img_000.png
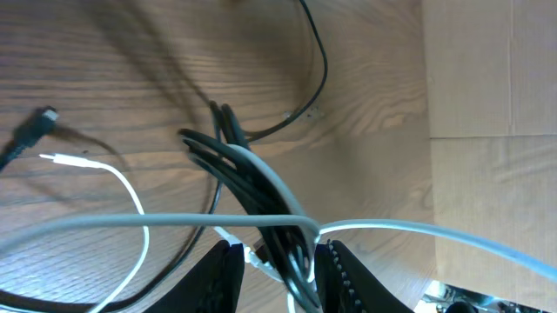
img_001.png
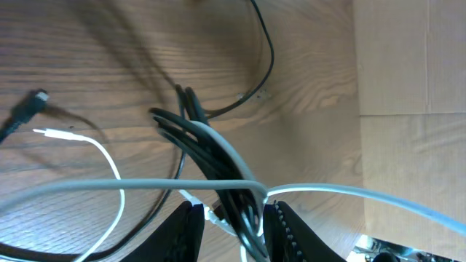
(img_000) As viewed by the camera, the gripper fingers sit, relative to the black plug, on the right.
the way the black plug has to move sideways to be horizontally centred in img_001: right.
